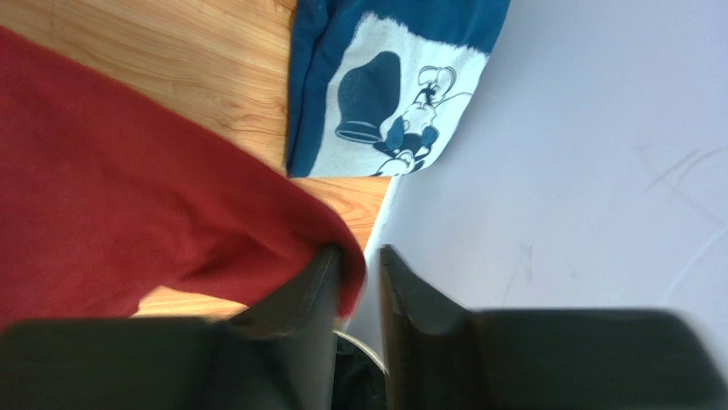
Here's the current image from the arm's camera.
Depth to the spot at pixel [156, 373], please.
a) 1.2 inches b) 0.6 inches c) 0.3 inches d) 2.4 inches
a) 1.2 inches
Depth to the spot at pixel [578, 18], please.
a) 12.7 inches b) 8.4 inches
a) 12.7 inches
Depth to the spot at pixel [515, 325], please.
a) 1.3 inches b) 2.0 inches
a) 1.3 inches
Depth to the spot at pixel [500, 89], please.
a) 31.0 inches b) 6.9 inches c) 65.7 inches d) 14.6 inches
d) 14.6 inches
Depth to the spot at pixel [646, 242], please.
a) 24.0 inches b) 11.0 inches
b) 11.0 inches
